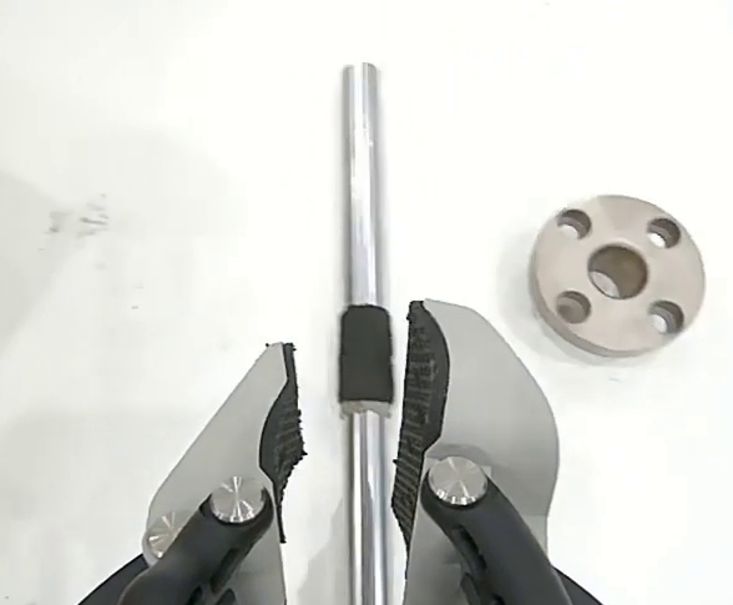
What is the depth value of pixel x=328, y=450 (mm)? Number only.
205
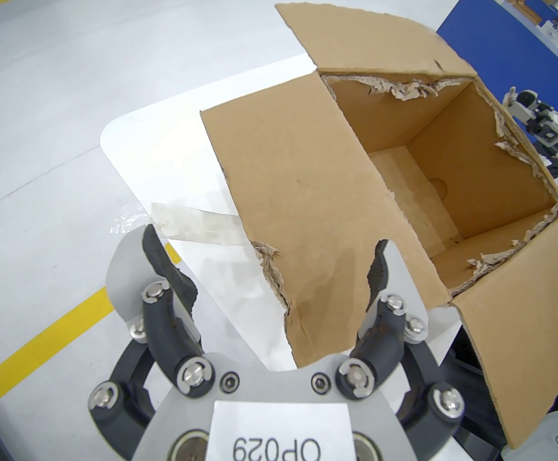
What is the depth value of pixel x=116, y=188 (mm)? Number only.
304
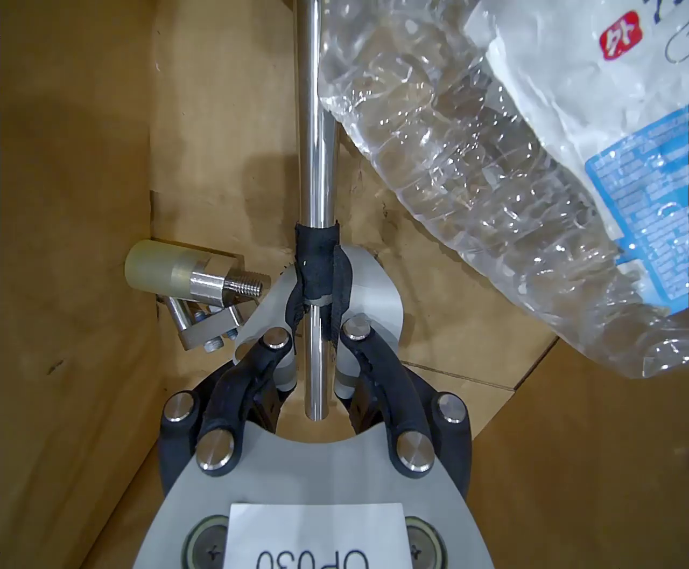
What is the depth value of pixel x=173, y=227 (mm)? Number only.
123
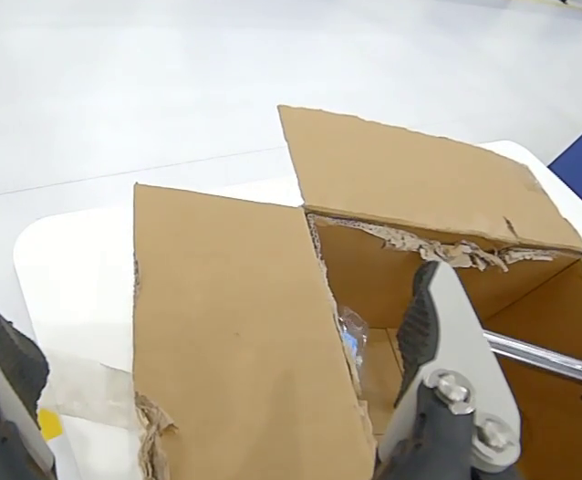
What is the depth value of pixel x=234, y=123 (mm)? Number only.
1724
